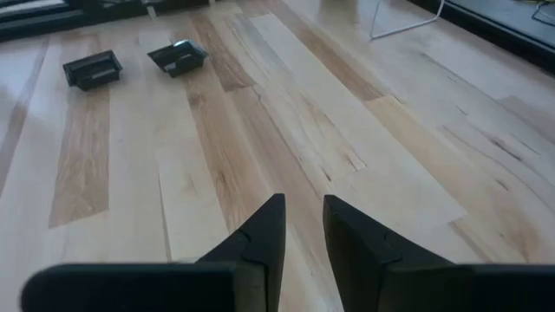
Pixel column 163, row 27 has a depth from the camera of 449 millimeters.
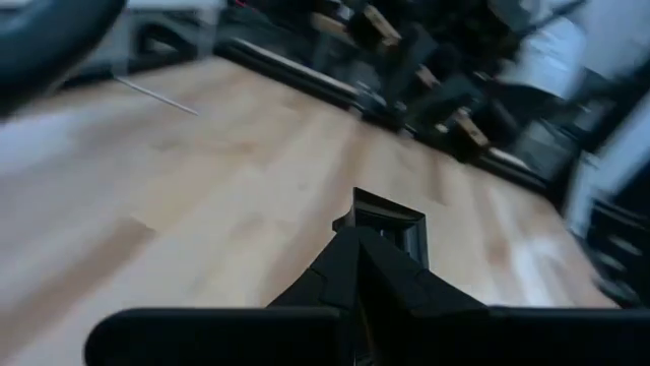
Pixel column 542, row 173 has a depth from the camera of 656 millimeters.
